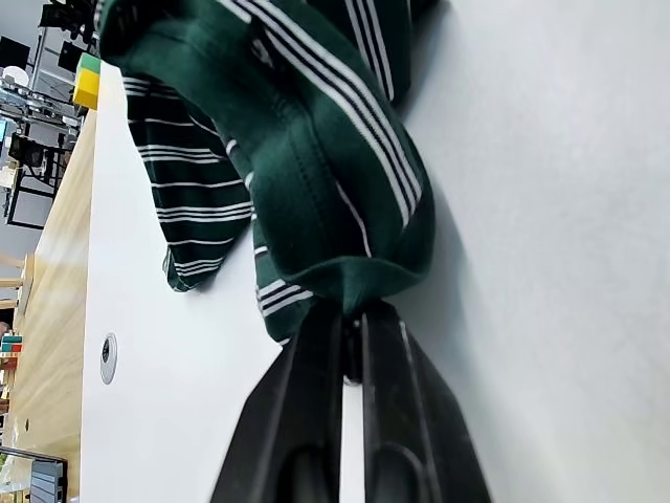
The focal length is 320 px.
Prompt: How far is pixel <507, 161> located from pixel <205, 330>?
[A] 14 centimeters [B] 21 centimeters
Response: B

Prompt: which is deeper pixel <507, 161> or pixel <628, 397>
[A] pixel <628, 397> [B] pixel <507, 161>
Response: B

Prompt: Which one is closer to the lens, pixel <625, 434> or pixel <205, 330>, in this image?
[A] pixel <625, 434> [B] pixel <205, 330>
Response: A

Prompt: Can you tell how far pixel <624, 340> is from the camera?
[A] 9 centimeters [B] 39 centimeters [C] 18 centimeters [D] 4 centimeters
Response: A

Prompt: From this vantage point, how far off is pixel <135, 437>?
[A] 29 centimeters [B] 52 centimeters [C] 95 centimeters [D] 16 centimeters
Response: A

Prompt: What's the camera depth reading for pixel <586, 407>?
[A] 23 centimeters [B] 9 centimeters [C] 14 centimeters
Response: B

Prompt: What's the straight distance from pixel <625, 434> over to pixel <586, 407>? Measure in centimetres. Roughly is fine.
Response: 1 centimeter

